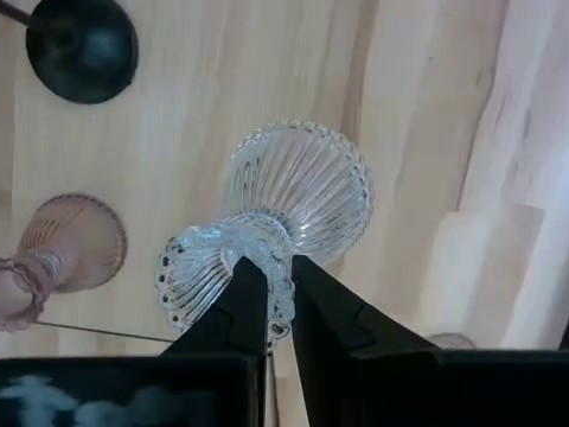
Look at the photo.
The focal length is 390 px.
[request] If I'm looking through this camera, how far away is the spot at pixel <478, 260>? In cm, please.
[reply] about 35.2cm
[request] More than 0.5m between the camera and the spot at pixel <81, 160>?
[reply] no
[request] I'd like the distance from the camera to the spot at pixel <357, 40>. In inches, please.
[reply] about 11.8in
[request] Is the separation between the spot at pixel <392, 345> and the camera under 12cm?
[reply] yes
